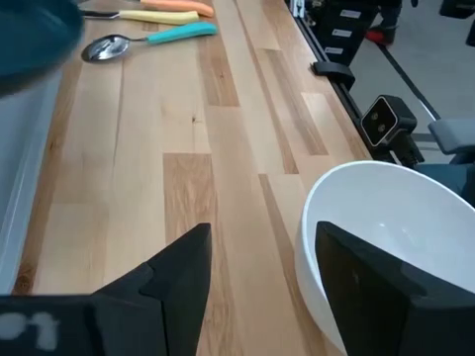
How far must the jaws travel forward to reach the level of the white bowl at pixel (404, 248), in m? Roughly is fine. Approximately 0.13 meters.
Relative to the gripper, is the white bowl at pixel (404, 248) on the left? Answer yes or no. No.
